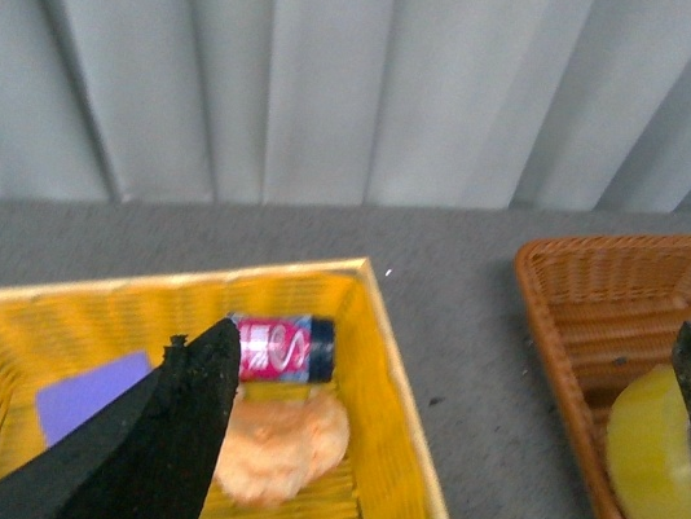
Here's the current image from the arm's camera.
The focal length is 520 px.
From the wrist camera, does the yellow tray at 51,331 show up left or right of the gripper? left
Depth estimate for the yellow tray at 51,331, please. 34.3 cm
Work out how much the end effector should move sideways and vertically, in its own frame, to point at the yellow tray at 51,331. 24.6 cm to the left, 15.4 cm down
